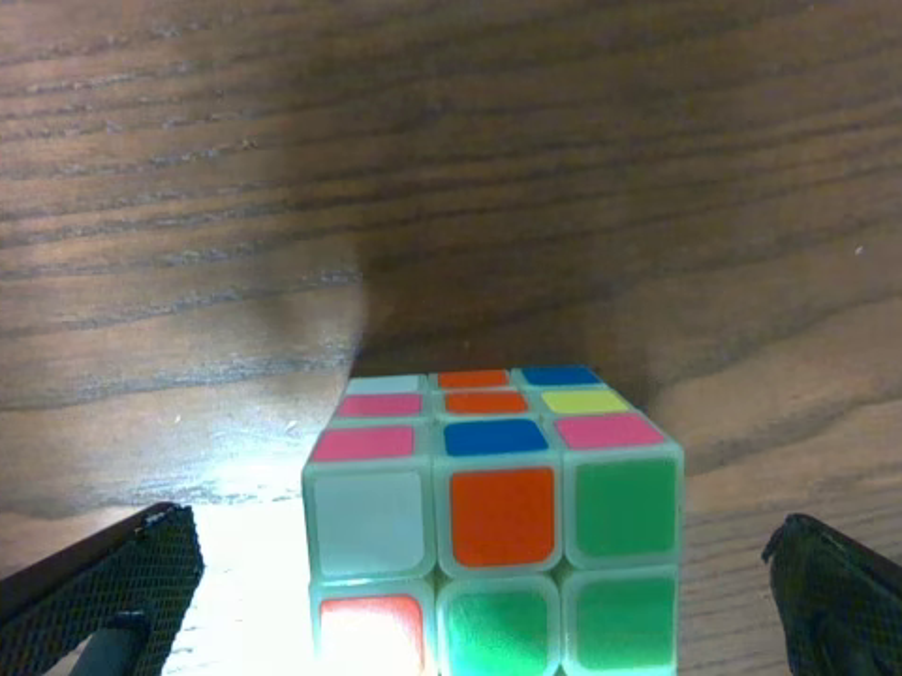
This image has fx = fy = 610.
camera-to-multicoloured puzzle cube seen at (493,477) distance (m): 0.09
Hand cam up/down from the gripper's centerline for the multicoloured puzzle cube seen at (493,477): up
